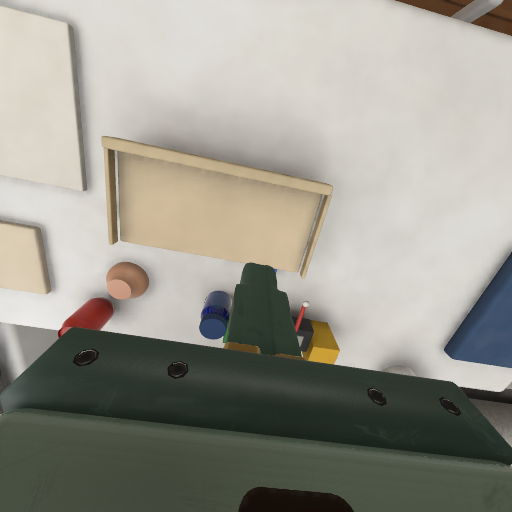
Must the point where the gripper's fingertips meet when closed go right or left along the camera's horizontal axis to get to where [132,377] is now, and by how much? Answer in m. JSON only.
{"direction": "left", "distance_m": 0.028}

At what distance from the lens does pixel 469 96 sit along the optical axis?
31.7 cm

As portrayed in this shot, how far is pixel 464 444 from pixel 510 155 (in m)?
0.490

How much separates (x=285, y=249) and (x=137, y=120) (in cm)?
28.1

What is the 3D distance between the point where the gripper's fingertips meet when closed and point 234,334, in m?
0.069

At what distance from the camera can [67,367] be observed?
4.9 centimetres

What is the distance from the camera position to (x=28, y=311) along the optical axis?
0.451 metres

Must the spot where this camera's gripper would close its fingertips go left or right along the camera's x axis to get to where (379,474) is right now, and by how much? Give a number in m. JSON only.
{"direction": "right", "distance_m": 0.022}

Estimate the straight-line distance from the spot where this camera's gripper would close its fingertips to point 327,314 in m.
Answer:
0.358

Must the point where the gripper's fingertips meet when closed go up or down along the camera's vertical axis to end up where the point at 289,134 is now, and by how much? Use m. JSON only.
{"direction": "up", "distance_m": 0.190}

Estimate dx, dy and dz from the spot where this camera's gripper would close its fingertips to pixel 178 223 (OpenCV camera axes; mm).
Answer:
(-114, -61, 182)

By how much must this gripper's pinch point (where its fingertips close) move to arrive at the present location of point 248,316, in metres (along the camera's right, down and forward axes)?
(-0.004, 0.011, -0.056)

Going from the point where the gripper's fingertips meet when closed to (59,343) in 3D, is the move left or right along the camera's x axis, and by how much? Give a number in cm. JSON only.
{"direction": "left", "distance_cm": 4.7}

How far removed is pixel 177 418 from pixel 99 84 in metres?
0.416

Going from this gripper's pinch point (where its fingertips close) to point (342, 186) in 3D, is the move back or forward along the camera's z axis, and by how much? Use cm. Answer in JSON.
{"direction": "forward", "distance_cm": 21.1}

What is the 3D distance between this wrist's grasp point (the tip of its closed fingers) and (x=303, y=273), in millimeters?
213

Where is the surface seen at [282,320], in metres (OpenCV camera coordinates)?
(0.011, 0.028, 0.099)

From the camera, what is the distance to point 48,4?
10.79 inches

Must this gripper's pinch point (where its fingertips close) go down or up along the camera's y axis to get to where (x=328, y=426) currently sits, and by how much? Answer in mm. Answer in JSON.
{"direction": "down", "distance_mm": 23}

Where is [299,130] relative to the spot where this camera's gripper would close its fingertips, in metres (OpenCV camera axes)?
(0.062, -0.195, 0.179)
